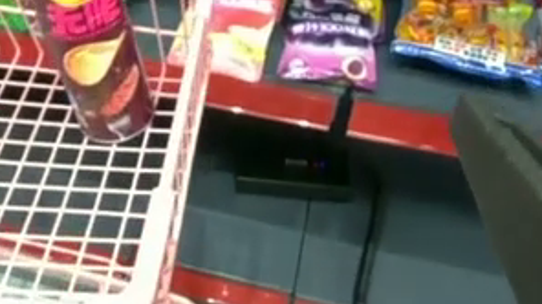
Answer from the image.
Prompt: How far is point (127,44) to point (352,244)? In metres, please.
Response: 0.665 m.

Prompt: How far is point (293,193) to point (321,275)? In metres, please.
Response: 0.147 m.

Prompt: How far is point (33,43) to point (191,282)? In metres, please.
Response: 0.460 m.

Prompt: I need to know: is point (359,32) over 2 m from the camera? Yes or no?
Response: No.

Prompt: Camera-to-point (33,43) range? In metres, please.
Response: 0.675 m.

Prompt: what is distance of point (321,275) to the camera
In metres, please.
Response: 0.963 m.

